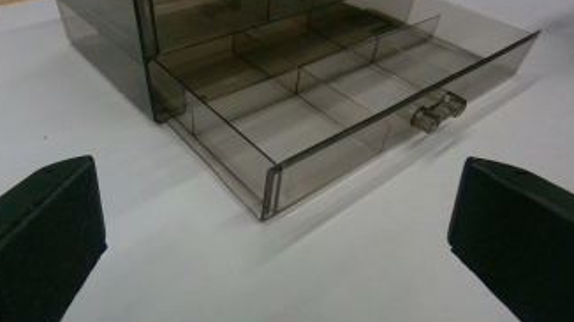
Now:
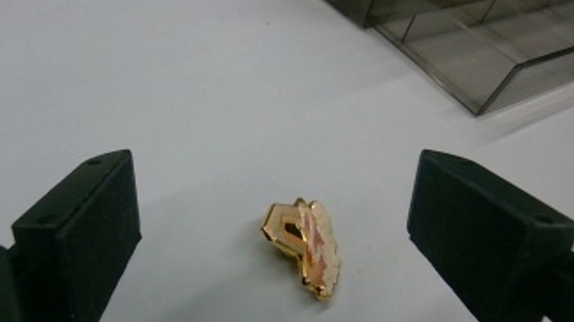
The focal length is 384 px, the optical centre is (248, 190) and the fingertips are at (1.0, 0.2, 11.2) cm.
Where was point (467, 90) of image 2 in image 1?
[255, 188]
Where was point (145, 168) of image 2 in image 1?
out of view
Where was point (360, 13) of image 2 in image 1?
[149, 108]
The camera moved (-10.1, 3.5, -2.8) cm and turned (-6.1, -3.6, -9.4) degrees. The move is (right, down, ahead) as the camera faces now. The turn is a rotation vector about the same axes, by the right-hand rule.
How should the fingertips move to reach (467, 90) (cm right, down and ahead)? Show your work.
Same point in image 1: (255, 188)
Lens distortion: small
Without the rotation = (255, 188) rotated by (6.1, 3.6, 9.4) degrees = (283, 150)
Shift in x = 283 - 467 = -184 px
Pixels from centre = 283 - 248 = 35 px
Depth = (focal length · move right - pixels from centre · move ahead) / shift = (384 · (-10.1) - 35 · (-2.8)) / (-184) = (-3878.4 - (-98)) / (-184) = -3780.4 / (-184) = 20.5 cm
Right of the camera = (x - centre x) · depth / focal length = (467 - 248) · 20.5 / 384 = 11.7 cm
Down from the camera = (y - centre y) · depth / focal length = (90 - 190) · 20.5 / 384 = -5.3 cm
Offset = (right, down, depth) - fingertips = (11.7, -5.3, 20.5) - (1.0, 0.2, 11.2) = (10.7, -5.5, 9.3) cm
Would the fingertips close on that exact spot? no
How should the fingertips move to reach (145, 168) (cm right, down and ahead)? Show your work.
Same point in image 1: out of view, so can't triangulate
Depth by eye ≈ 15.3 cm
Right of the camera = (x - centre x) · depth / focal length = (145 - 248) · 15.3 / 384 = -4.1 cm
Down from the camera = (y - centre y) · depth / focal length = (168 - 190) · 15.3 / 384 = -0.9 cm
Offset = (right, down, depth) - fingertips = (-4.1, -0.9, 15.3) - (1.0, 0.2, 11.2) = (-5.1, -1.1, 4.1) cm
Would the fingertips close on that exact spot? no
